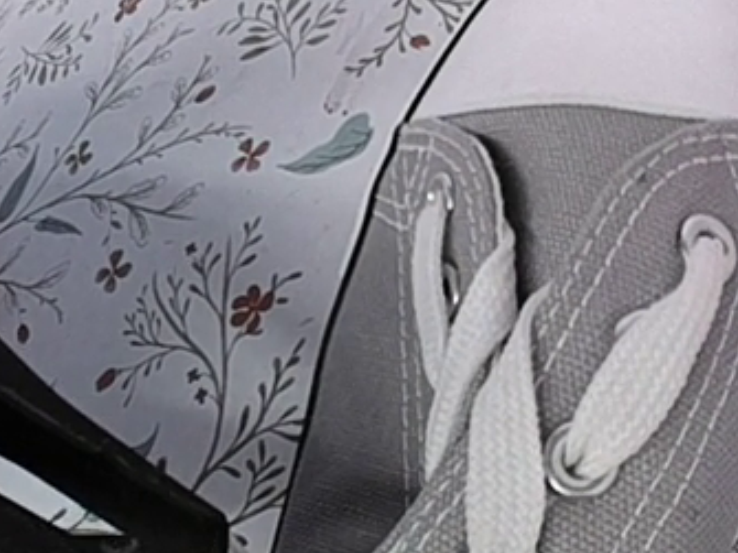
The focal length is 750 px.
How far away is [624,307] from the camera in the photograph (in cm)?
9.2

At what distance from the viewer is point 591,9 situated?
0.401ft

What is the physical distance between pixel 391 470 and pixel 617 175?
2.23 inches

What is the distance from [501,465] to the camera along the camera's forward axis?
0.284 ft

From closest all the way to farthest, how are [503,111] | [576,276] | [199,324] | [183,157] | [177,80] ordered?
1. [576,276]
2. [503,111]
3. [199,324]
4. [183,157]
5. [177,80]

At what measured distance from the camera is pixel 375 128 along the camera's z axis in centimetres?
19.3

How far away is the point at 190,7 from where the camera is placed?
10.37 inches

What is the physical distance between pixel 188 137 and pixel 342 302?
114 mm

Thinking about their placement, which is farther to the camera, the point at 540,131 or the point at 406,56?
the point at 406,56

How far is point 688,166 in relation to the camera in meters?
0.10

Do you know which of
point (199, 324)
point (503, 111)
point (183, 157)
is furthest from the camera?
point (183, 157)

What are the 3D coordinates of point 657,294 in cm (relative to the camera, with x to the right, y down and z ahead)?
(3.7, 0.2, 9.1)

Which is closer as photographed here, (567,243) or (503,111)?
(567,243)

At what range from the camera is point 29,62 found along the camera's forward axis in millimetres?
315

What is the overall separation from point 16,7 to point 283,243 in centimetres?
27.1

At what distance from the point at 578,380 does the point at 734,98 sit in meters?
0.05

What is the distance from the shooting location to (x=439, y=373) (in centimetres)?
11.3

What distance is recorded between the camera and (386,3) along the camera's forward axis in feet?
0.70

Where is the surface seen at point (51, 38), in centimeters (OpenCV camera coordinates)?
(-14.3, -11.3, 31.5)

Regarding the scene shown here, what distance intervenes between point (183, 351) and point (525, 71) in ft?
0.37

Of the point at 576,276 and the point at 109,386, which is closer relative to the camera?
the point at 576,276

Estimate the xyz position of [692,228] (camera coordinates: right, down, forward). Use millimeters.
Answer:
(43, -7, 94)

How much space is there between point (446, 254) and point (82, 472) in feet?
0.22
